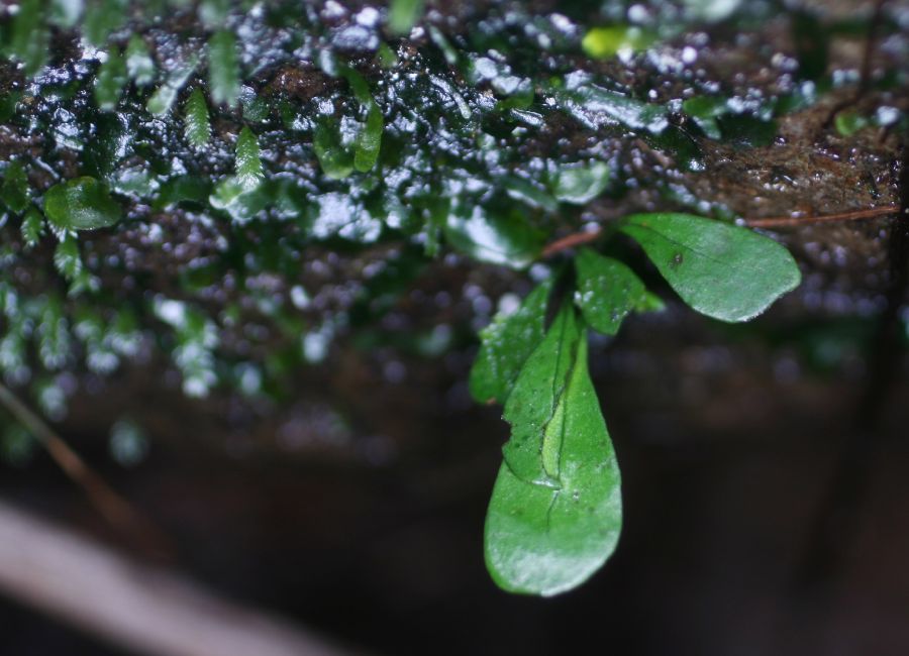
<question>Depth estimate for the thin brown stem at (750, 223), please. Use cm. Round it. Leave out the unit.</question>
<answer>10</answer>
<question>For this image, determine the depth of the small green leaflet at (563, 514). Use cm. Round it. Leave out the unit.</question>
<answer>9</answer>
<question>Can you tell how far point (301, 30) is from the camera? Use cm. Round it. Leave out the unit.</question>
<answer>9</answer>
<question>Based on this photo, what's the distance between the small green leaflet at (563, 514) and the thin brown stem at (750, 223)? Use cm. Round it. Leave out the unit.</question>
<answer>3</answer>
